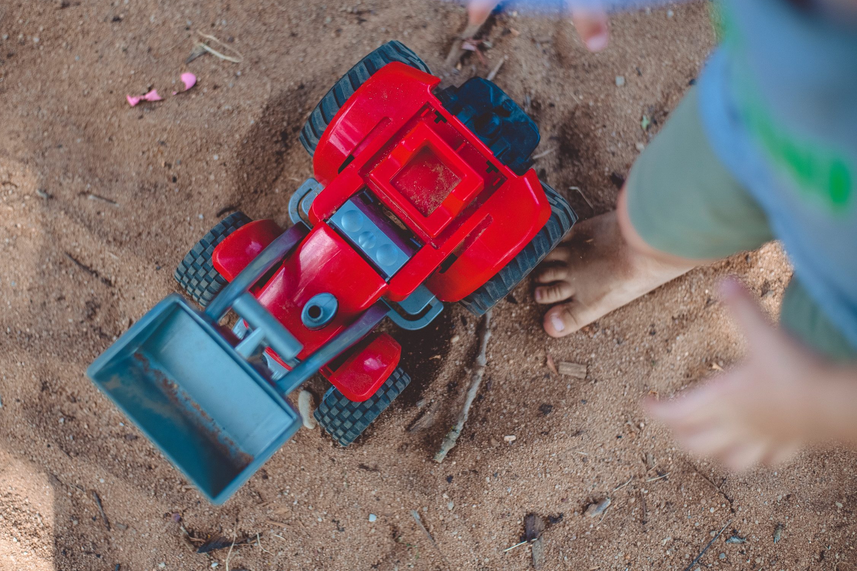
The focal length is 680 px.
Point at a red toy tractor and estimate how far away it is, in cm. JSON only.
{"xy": [392, 225], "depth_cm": 52.4}
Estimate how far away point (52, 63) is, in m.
0.635
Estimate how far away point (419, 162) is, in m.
0.504
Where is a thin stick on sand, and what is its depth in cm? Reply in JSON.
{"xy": [471, 393], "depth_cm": 62.2}
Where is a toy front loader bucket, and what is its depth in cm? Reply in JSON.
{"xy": [215, 377], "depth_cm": 43.2}
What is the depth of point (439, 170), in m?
0.501
